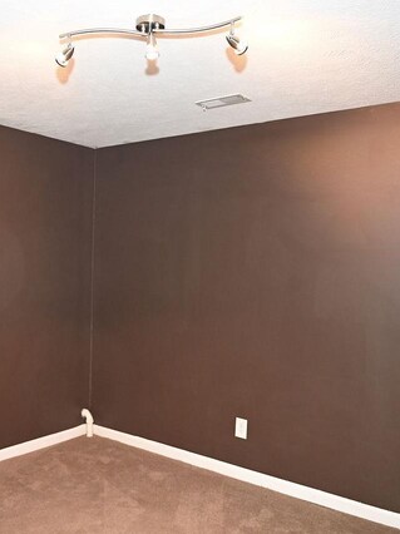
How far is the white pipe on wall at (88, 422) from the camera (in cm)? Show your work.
Endpoints: (85, 408), (91, 437)
True span ≈ 21.5 cm
Span in the image = √((91 - 85)² + (437 - 408)²) = 30 px
Focal length ≈ 560 px
Distance = focal length × true span / span in the image = 560 × 21.5 / 30 = 401.3 cm
